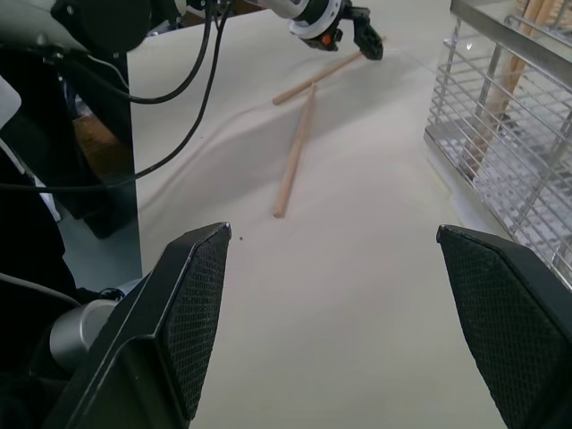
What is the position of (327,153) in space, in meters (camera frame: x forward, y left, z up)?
(0.378, -0.049, 0.065)

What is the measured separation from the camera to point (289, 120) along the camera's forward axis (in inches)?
16.67

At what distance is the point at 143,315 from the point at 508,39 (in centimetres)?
26.4

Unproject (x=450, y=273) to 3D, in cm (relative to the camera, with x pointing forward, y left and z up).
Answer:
(9.5, -4.6, -1.6)

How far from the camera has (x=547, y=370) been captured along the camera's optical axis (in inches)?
2.31

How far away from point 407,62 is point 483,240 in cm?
49.6

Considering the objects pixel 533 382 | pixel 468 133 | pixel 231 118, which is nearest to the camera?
pixel 533 382

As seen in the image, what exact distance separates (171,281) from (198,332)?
0.014 m

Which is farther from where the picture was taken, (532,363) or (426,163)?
(426,163)

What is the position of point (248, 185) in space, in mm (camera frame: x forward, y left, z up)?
(354, 33, 29)

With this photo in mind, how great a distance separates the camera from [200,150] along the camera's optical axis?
0.398m

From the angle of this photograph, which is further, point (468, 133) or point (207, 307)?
point (468, 133)

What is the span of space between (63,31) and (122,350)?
0.919 feet

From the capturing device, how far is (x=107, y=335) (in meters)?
0.057

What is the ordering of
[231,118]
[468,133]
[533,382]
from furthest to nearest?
1. [231,118]
2. [468,133]
3. [533,382]

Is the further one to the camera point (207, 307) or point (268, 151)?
point (268, 151)

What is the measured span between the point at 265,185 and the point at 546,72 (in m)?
0.232

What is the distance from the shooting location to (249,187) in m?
0.352

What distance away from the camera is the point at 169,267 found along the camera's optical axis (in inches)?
2.77

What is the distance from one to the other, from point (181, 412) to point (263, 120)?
1.288 ft

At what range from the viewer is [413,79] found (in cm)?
47.0

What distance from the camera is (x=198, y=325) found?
2.86 inches

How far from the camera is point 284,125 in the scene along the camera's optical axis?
1.367ft
